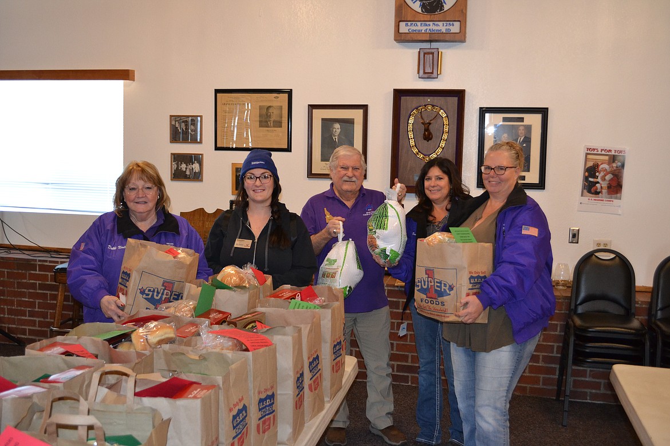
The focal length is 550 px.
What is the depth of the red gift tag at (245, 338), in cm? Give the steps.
Edges: (207, 331), (271, 345)
Real size: about 14.9 cm
Apparent size = sqrt((271 - 207)^2 + (345 - 331)^2) = 66 px
Distance = focal length * real size / apparent size = 550 * 14.9 / 66 = 124.2 cm
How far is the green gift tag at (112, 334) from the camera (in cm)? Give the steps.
Edges: (95, 337), (135, 328)
Real size: about 10.0 cm
Apparent size = sqrt((135 - 95)^2 + (337 - 328)^2) = 41 px
Distance = focal length * real size / apparent size = 550 * 10.0 / 41 = 134.1 cm
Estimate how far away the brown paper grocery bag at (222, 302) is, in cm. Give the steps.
Edges: (183, 298), (258, 301)
Real size: about 22.0 cm
Apparent size = sqrt((258 - 183)^2 + (301 - 298)^2) = 75 px
Distance = focal length * real size / apparent size = 550 * 22.0 / 75 = 161.3 cm
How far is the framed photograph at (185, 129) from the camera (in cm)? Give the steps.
Edges: (169, 129), (202, 129)
Real size: about 24.2 cm
Apparent size = 202 - 169 = 33 px
Distance = focal length * real size / apparent size = 550 * 24.2 / 33 = 403.3 cm
